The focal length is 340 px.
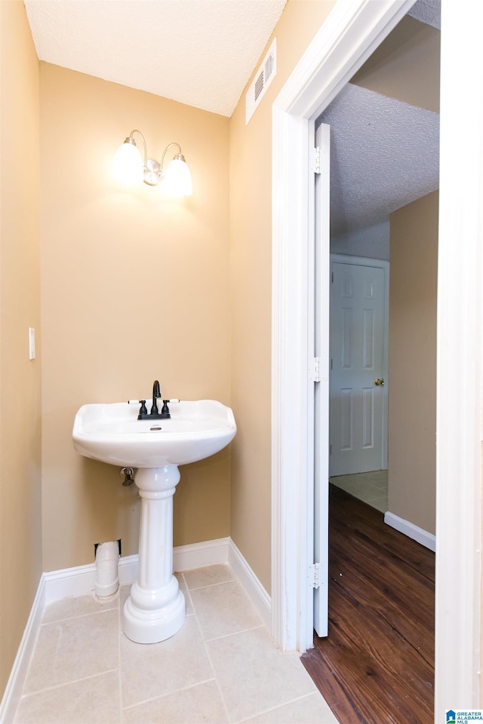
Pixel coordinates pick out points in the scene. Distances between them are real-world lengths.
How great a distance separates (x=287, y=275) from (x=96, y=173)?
1089mm

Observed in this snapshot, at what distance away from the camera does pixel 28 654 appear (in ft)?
4.10

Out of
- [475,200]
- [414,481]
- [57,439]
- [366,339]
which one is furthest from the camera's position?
[366,339]

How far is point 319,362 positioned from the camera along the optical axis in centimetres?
133

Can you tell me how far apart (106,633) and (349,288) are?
10.4 ft

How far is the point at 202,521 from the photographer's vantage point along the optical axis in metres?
1.87

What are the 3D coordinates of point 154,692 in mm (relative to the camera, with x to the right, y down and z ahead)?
(-289, 1097, 1138)

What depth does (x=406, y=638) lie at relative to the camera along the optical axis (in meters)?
1.40

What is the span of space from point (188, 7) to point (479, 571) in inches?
76.0

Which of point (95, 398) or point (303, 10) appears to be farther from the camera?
point (95, 398)

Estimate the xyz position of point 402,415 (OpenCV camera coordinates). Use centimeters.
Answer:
(111, 37, 237)

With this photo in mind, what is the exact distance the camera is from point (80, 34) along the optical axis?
4.62 ft

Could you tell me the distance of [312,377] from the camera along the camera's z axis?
4.35 feet

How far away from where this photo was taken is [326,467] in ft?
4.47

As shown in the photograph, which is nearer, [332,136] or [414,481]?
[332,136]

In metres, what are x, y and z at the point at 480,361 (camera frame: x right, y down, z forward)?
(0.42, 0.00, 0.60)

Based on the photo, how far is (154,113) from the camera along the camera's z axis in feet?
5.68

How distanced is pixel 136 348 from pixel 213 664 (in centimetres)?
133

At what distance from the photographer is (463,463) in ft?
2.03

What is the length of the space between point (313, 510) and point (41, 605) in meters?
1.27

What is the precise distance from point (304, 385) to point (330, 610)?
1074 mm

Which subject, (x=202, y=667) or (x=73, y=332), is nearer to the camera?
(x=202, y=667)

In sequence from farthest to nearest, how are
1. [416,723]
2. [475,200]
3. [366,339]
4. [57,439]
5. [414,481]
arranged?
[366,339]
[414,481]
[57,439]
[416,723]
[475,200]
